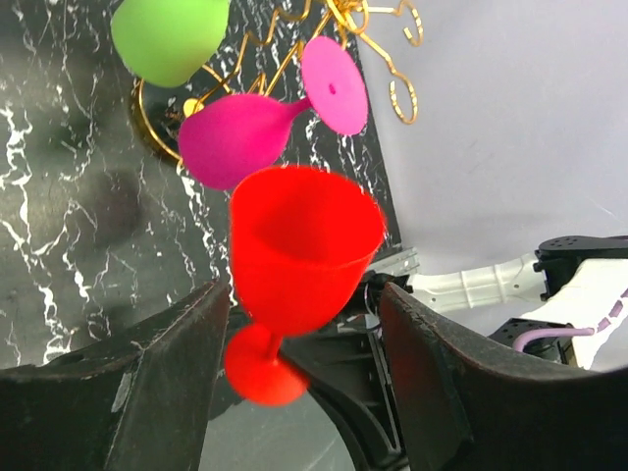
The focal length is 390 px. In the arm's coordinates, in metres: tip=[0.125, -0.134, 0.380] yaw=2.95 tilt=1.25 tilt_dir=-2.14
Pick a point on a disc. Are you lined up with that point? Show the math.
Disc: at (267, 382)
Going straight down, the gripper lands at: (45, 305)
Error right in the picture ≈ 0.103 m
Error up in the picture ≈ -0.060 m
Picture right, in the arm's axes = (cos(yaw), sin(yaw)) = (cos(2.95), sin(2.95)) = (-0.982, 0.190)
Picture up, in the arm's axes = (-sin(yaw), cos(yaw)) = (-0.190, -0.982)
Move = error right · picture right + error up · picture up = 0.103 · (-0.982, 0.190) + (-0.060) · (-0.190, -0.982) = (-0.090, 0.078) m
New position = tip + move = (0.125, -0.134) + (-0.090, 0.078) = (0.035, -0.056) m
Distance to move = √((-0.090)² + 0.078²) = 0.119 m
Lined up (within 0.02 m)? 0.119 ≥ 0.02, so no
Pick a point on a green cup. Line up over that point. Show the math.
Green cup: at (164, 38)
Going straight down, the gripper lands at: (45, 305)
Error right in the picture ≈ 0.011 m
Error up in the picture ≈ 0.212 m
Picture right, in the arm's axes = (cos(yaw), sin(yaw)) = (cos(2.95), sin(2.95)) = (-0.982, 0.190)
Picture up, in the arm's axes = (-sin(yaw), cos(yaw)) = (-0.190, -0.982)
Move = error right · picture right + error up · picture up = 0.011 · (-0.982, 0.190) + 0.212 · (-0.190, -0.982) = (-0.051, -0.206) m
New position = tip + move = (0.125, -0.134) + (-0.051, -0.206) = (0.074, -0.340) m
Distance to move = √((-0.051)² + (-0.206)²) = 0.212 m
Lined up already (within 0.02 m)? 0.212 ≥ 0.02, so no
